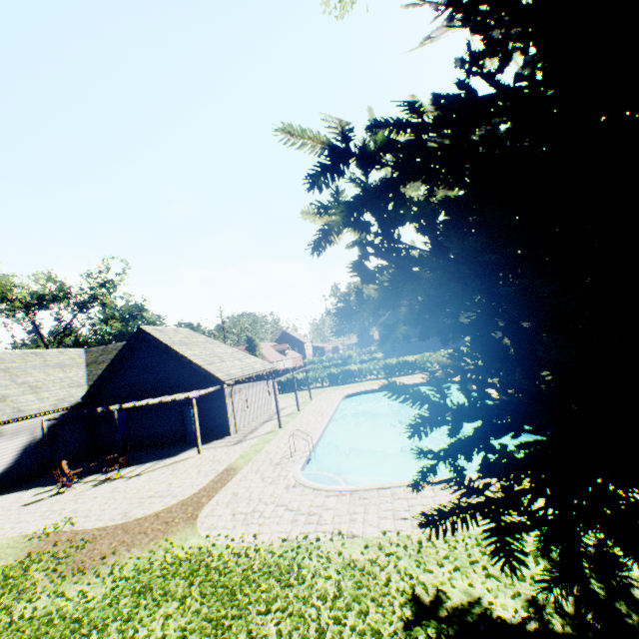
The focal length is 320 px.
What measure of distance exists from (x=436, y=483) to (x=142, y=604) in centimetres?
733

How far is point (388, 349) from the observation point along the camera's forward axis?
72188mm

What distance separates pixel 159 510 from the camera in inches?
421

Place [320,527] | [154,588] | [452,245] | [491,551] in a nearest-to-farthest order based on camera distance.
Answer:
[491,551] < [452,245] < [154,588] < [320,527]

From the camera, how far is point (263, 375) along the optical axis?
23.5 metres

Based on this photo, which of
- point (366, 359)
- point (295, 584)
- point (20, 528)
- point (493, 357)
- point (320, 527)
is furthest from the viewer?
point (366, 359)

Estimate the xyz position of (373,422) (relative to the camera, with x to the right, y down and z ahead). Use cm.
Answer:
(499, 947, 2928)

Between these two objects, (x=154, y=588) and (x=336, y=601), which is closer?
(x=336, y=601)

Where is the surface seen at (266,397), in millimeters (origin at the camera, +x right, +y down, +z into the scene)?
(-4488, 6585, 26844)

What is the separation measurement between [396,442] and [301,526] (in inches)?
576

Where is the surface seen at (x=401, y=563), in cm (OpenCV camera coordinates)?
(163, 483, 632)

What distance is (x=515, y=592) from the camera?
515 cm

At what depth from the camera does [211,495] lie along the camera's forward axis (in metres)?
11.2

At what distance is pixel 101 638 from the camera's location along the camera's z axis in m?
5.71

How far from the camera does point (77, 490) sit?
14.2 m

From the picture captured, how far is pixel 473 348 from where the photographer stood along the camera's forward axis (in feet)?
12.0

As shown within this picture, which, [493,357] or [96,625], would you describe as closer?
[493,357]

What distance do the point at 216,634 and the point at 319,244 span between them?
6623mm

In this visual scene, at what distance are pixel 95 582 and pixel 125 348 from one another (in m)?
16.4

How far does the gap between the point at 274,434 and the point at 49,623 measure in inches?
492

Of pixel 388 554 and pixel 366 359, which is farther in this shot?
pixel 366 359

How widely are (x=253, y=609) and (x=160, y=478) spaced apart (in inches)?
401

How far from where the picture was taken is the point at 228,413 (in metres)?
20.1
